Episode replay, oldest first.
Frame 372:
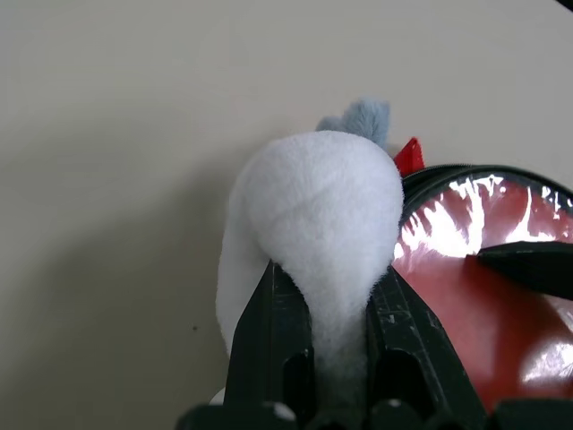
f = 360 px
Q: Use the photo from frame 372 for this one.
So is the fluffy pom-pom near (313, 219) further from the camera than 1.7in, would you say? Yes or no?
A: Yes.
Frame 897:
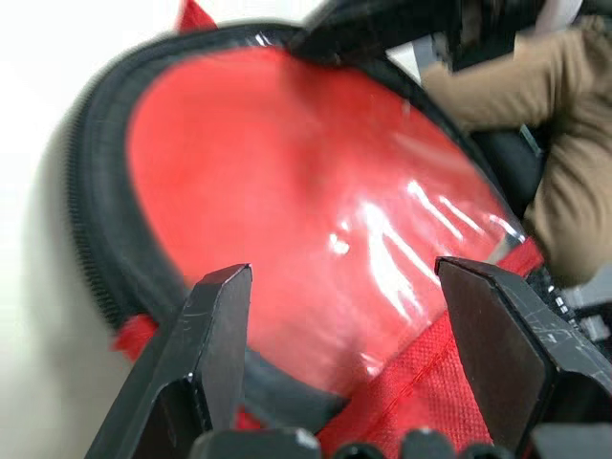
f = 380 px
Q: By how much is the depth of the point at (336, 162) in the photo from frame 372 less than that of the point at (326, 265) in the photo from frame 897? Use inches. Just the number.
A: 2.9
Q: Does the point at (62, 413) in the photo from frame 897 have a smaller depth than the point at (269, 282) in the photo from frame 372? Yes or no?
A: No.
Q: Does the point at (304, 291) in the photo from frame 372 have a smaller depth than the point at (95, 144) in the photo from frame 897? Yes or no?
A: Yes.
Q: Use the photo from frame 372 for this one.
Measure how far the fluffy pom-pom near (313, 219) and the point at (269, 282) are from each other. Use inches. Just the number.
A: 0.6
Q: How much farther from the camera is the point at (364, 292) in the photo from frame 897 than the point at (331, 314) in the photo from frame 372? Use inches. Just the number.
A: 3.3
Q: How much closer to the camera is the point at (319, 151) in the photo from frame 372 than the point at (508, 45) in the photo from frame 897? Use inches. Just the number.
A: 3.6
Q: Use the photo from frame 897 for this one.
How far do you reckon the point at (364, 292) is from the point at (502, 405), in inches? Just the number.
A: 3.2
